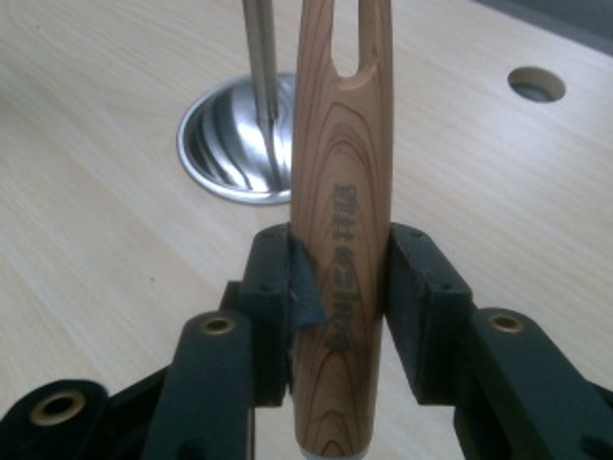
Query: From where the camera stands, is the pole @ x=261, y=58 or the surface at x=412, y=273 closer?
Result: The surface at x=412, y=273, it seems.
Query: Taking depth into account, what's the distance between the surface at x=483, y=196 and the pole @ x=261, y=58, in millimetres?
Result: Approximately 188 mm.
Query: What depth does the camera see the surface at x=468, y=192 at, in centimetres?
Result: Roughly 31 cm from the viewpoint.
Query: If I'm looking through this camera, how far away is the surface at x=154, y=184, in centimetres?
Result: It's 31 cm away.
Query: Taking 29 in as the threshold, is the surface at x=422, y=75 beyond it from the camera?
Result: no
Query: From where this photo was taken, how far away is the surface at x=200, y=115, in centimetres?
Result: 34 cm or so.
